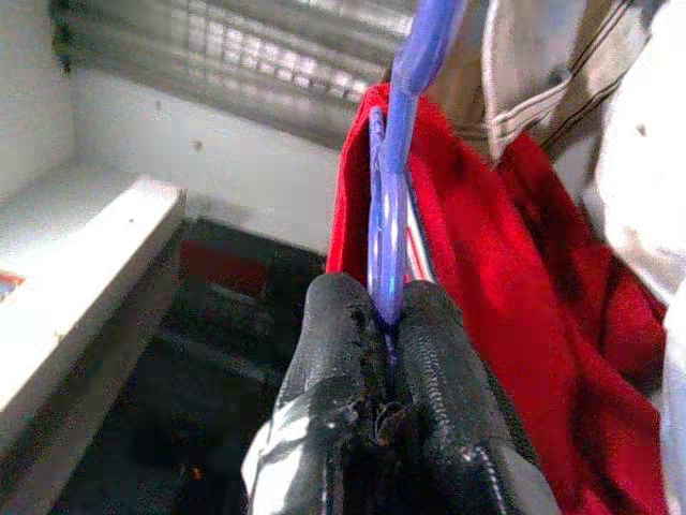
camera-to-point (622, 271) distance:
178 millimeters
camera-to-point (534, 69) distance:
180 millimeters
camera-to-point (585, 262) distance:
199 millimeters
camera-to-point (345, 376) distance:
62 millimeters
